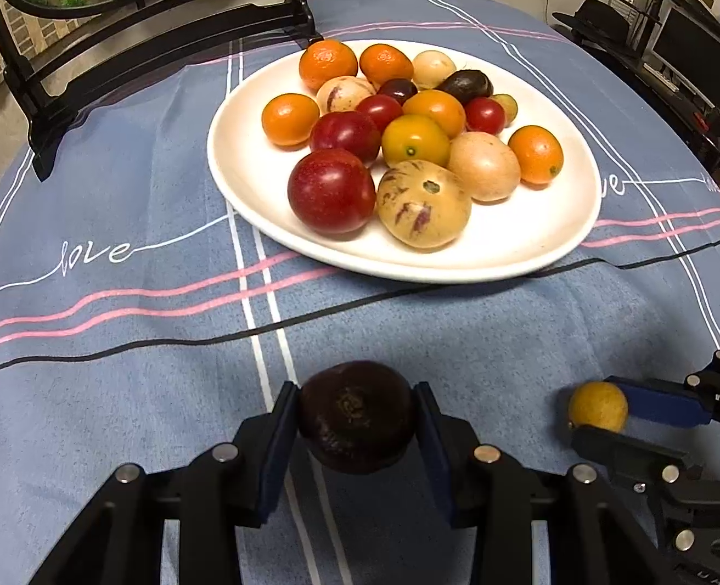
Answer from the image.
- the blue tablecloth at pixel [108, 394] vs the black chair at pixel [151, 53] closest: The blue tablecloth
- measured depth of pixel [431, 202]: 5.6 inches
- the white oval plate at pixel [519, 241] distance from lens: 6.7 inches
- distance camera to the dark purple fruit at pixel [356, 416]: 4.1 inches
